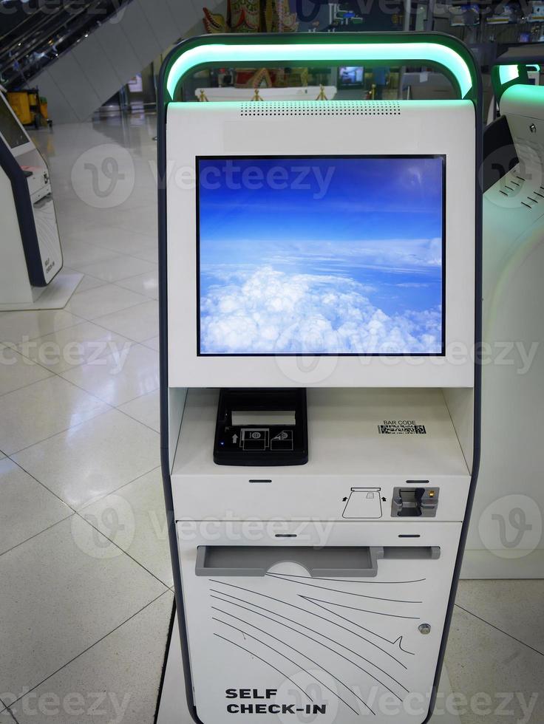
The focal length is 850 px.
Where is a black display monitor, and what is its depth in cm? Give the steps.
Position in the image: (321, 255)
Edges: (199, 258), (443, 253)
Span in pixels = √((443 - 199)² + (258 - 253)²) = 244 px
Real span ≈ 38.0 cm
Distance from the camera = focal length × real span / span in pixels = 850 × 38.0 / 244 = 132.4 cm
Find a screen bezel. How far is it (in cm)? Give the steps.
Position in the image: (303, 158)
Edges: (196, 247), (445, 244)
Span in pixels = √((445 - 196)² + (247 - 244)²) = 249 px
Real span ≈ 37.8 cm
Distance from the camera = focal length × real span / span in pixels = 850 × 37.8 / 249 = 129.0 cm
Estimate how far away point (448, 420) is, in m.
1.451
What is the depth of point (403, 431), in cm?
142.9
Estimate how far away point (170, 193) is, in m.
1.294
